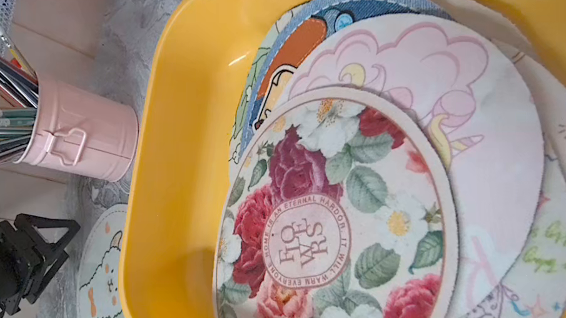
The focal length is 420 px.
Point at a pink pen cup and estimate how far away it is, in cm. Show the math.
Position in the image: (87, 130)
Edge pixels: (70, 172), (95, 95)
Size in the image = sqrt((95 - 70)**2 + (172 - 95)**2) = 81 px
Physical size ~ 8.5 cm
Distance from the camera = focal length * physical size / size in the image = 420 * 8.5 / 81 = 44.1 cm
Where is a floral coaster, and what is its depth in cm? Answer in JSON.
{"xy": [337, 237], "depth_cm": 25.1}
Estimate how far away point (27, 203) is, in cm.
62.6
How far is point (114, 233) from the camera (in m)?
0.511
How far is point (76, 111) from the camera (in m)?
0.445
